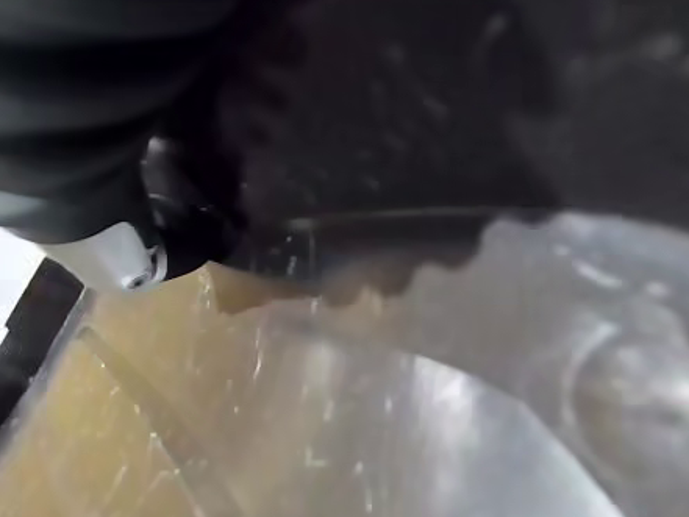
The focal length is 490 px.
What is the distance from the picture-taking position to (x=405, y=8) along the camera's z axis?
65 mm

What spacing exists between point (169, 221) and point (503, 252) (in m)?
0.067

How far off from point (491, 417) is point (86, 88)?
7.5cm

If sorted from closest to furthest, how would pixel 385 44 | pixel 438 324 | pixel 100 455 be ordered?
1. pixel 385 44
2. pixel 438 324
3. pixel 100 455

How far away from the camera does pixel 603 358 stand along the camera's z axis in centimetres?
7.7

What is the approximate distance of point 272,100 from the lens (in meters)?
0.081

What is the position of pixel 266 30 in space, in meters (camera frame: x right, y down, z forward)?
(-0.011, -0.033, 0.071)

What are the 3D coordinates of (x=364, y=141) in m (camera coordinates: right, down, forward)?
(0.003, -0.019, 0.082)

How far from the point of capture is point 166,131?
0.299 ft

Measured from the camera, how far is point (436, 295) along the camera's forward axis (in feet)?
0.300

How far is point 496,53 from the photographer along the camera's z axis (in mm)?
67

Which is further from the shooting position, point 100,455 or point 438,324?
point 100,455

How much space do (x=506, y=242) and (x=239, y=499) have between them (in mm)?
72

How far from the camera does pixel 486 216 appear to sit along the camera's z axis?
0.089 metres

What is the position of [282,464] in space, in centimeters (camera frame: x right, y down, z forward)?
(-1.2, 4.1, 9.7)

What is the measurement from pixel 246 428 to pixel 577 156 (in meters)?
0.080

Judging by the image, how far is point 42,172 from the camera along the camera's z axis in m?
0.059

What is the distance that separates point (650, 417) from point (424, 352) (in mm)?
34

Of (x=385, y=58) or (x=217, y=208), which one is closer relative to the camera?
(x=385, y=58)

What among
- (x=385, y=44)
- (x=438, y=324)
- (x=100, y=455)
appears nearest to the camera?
(x=385, y=44)

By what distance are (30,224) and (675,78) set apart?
3.41 inches

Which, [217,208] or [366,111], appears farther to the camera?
[217,208]

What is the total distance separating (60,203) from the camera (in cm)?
6.6
